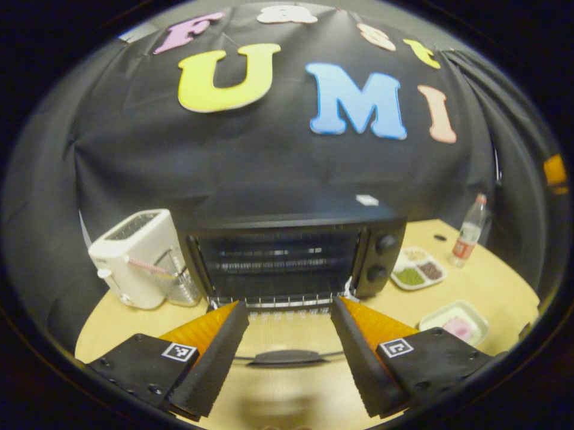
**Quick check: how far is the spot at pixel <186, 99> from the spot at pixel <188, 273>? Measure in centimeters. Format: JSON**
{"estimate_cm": 54.9}

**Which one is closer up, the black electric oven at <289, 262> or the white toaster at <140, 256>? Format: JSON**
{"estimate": "white toaster"}

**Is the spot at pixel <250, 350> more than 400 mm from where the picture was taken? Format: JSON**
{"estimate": false}

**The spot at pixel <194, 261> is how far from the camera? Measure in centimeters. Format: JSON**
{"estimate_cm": 27.0}

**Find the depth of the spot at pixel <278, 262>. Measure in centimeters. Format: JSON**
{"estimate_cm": 39.4}

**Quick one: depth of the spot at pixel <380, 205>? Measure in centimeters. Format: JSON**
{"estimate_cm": 30.8}

